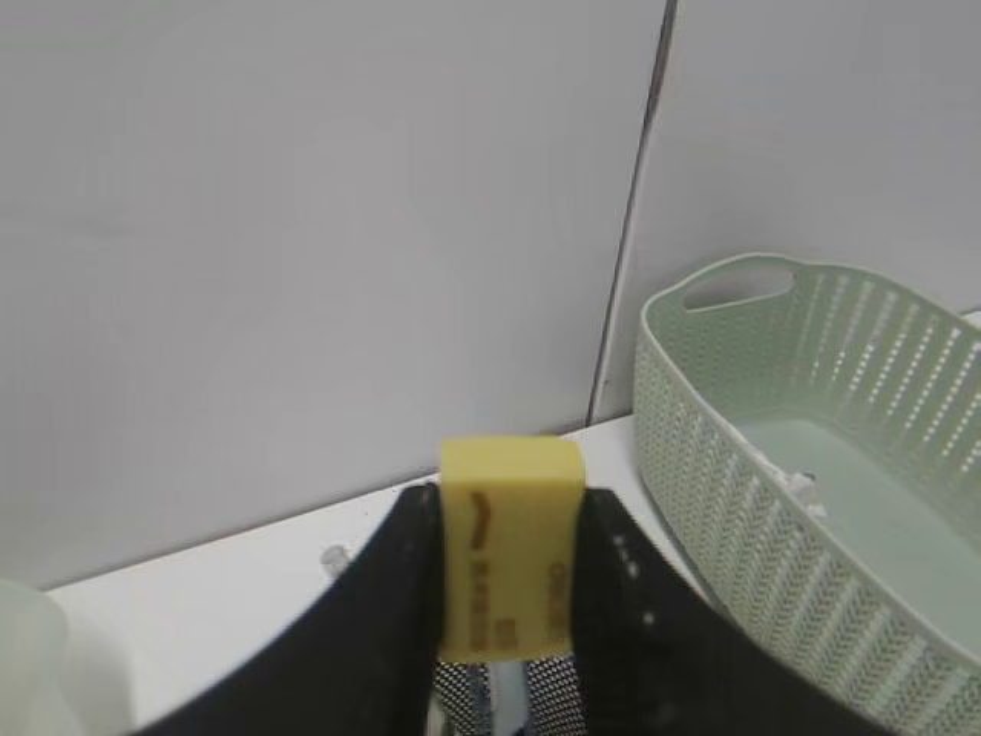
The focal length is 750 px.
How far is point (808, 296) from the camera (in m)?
0.386
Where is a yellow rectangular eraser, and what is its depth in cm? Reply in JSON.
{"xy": [506, 545], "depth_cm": 10.8}
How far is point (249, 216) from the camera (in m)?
0.260
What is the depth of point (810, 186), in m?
0.386
